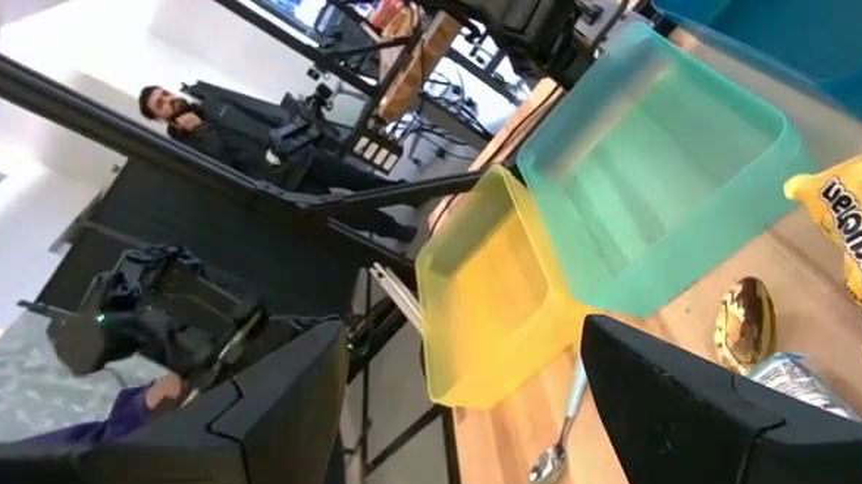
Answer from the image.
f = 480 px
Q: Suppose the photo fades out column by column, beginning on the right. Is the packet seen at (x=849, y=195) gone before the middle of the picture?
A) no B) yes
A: B) yes
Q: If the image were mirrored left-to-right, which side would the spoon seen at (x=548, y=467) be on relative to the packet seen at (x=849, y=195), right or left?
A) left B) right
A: B) right
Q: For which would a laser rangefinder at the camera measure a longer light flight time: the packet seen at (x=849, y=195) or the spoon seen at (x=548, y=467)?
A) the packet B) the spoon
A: B) the spoon
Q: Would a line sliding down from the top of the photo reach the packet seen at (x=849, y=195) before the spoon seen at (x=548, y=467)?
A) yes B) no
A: A) yes
